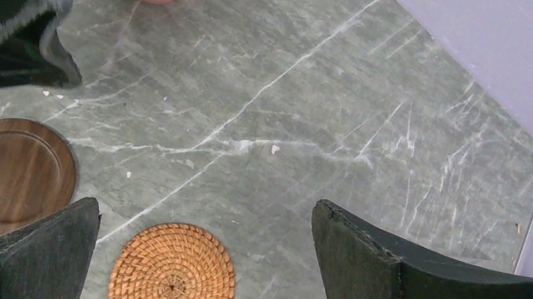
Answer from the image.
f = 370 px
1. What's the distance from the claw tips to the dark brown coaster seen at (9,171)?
0.199 meters
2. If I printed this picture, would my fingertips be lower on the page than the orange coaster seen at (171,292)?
no
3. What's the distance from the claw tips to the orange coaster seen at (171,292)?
0.182 meters
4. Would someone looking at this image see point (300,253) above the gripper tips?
no
